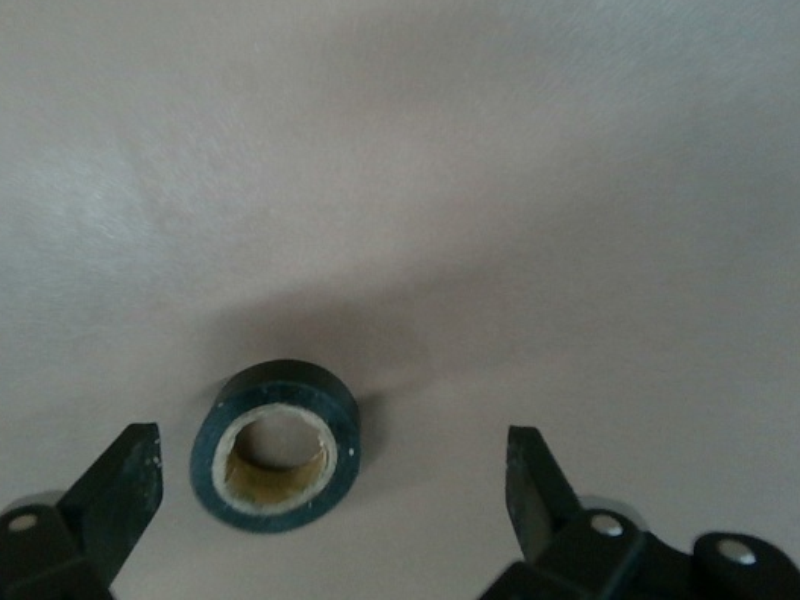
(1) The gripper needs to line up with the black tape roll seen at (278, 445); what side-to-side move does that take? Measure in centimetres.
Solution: left 2.0
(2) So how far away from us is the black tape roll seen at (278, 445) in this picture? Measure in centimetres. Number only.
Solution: 19.6
